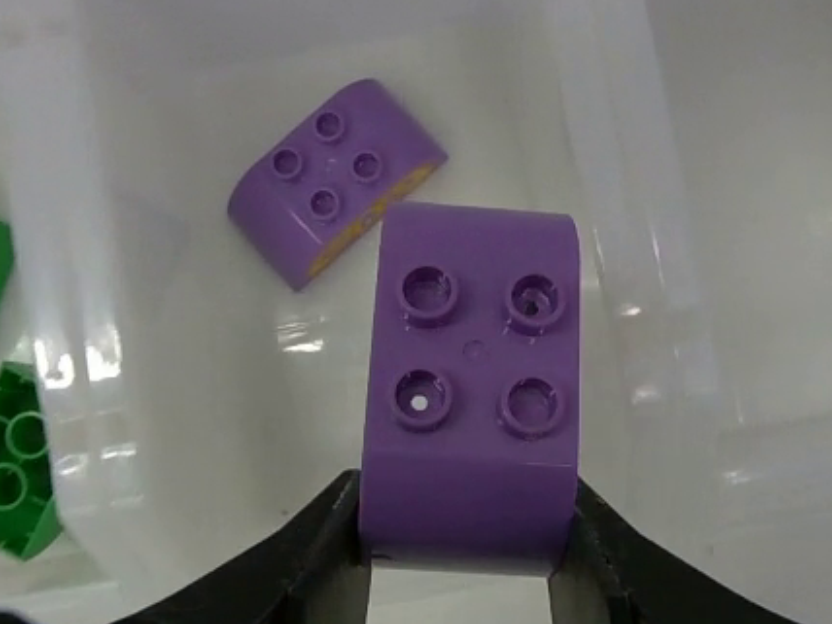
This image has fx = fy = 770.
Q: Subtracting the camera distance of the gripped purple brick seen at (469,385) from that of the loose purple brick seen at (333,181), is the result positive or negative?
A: Positive
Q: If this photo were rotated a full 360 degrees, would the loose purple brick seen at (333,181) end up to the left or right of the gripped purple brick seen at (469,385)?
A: Left
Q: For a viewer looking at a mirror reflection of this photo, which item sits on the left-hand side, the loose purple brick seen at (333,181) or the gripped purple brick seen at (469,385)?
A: The gripped purple brick
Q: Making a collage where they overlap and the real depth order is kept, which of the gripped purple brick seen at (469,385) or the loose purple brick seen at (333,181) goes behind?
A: The loose purple brick
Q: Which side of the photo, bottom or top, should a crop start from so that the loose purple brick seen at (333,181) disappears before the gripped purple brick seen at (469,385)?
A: Top
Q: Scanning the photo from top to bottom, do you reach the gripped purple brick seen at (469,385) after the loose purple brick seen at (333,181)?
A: Yes
